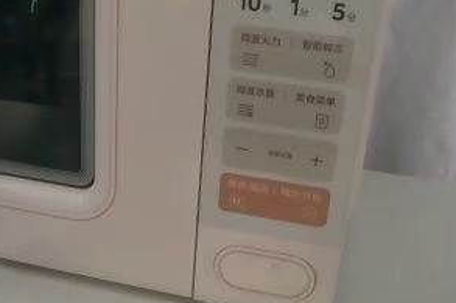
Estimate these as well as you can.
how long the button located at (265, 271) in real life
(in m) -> About 0.058 m.
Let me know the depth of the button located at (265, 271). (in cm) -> About 34.5 cm.
